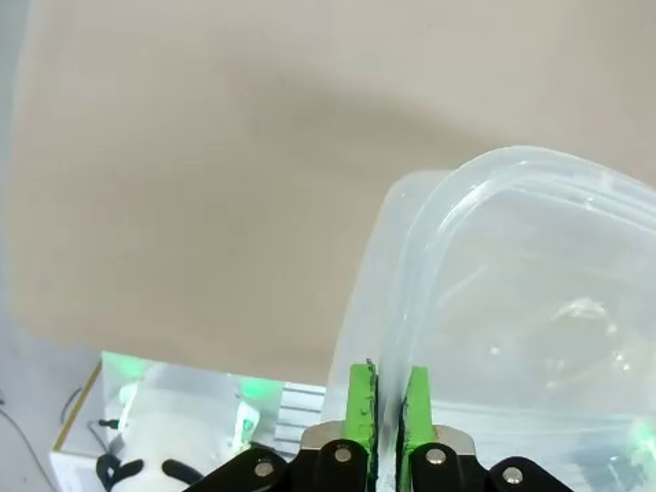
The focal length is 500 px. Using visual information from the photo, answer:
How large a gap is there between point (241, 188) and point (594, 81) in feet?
1.030

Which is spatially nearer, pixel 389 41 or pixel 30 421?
pixel 389 41

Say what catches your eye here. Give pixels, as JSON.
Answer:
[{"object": "held tub", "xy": [579, 326]}]

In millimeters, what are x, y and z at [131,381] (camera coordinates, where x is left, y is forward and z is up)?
(256, 595, -171)

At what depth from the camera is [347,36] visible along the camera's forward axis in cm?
35.9

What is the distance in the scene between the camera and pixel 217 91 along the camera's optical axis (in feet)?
1.215

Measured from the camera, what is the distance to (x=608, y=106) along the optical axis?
1.248ft

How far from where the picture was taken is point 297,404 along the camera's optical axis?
642 millimetres

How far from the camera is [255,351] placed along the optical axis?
0.448 meters

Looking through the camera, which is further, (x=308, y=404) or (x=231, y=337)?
(x=308, y=404)

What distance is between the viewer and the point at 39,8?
0.335 metres

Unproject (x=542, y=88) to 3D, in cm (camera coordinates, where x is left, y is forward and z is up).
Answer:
(-17.6, 37.5, 13.4)

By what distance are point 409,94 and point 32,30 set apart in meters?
0.319

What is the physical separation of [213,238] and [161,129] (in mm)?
100

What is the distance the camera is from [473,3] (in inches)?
13.83

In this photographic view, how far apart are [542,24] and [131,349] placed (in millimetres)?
465

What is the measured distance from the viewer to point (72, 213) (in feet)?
1.301
